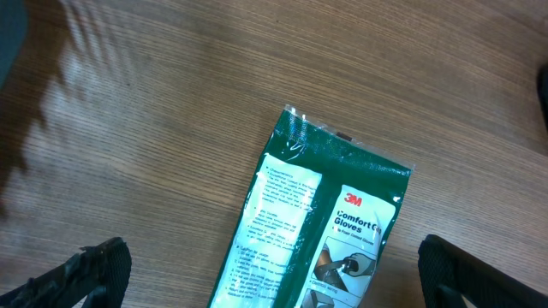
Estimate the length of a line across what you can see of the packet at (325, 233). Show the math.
Real span: about 13.1 cm
Opposite edges: (244, 204), (381, 254)
Span in the image = sqrt((381 - 244)^2 + (254 - 204)^2) = 146 px
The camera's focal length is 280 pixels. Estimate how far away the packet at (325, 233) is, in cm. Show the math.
Depth = focal length * real span / span in the image = 280 * 13.1 / 146 = 25.1 cm
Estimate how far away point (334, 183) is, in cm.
23.9
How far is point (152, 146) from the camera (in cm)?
22.6
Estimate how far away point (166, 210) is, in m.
0.225
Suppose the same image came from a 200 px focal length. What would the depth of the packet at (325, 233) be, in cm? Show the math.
Depth = focal length * real span / span in the image = 200 * 13.1 / 146 = 17.9 cm
